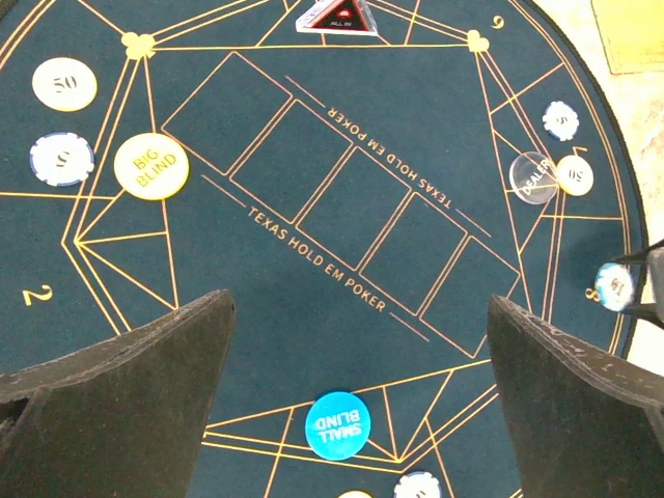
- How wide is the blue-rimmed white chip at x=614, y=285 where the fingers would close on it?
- Looks like 3.4 cm.
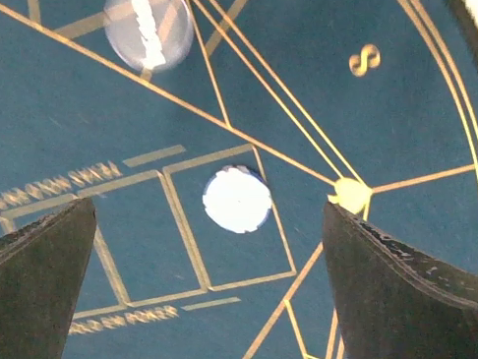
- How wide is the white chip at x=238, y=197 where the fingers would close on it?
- Looks like 4.2 cm.
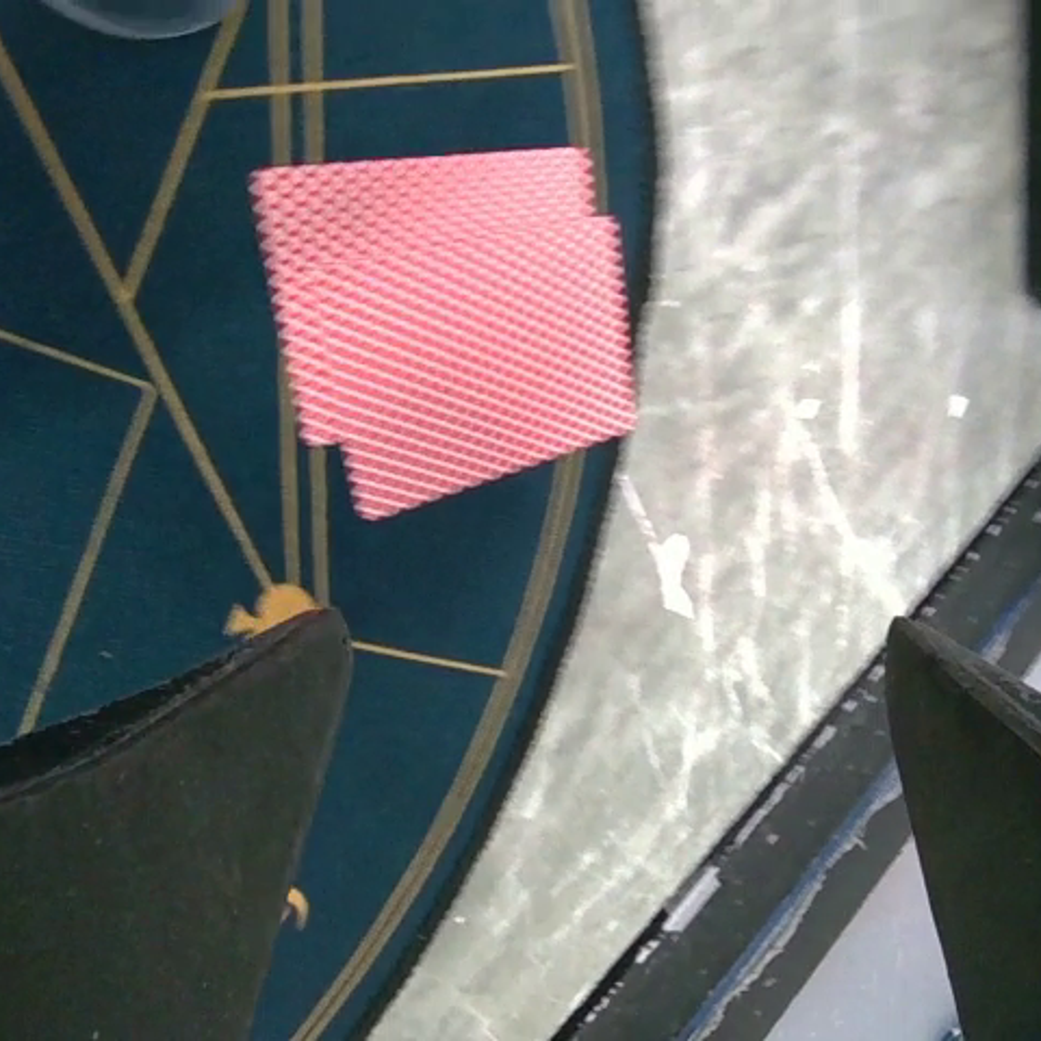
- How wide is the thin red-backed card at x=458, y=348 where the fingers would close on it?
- Looks like 6.6 cm.
